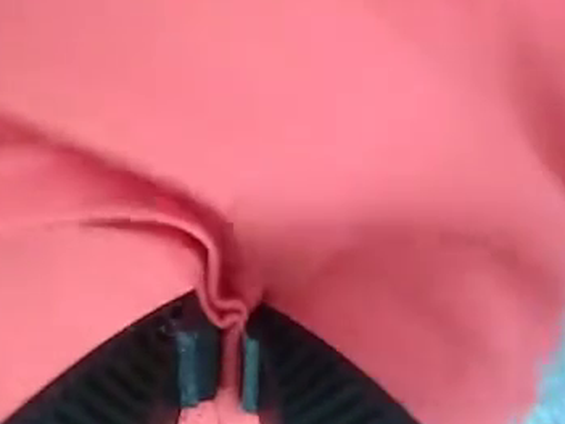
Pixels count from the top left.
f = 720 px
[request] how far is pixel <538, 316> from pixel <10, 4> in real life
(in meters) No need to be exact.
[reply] 0.12 m
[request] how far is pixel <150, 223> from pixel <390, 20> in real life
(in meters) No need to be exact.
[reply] 0.06 m
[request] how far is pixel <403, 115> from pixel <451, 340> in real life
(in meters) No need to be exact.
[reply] 0.05 m
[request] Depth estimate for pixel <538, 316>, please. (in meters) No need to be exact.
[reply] 0.15 m
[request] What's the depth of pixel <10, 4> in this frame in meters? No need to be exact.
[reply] 0.12 m
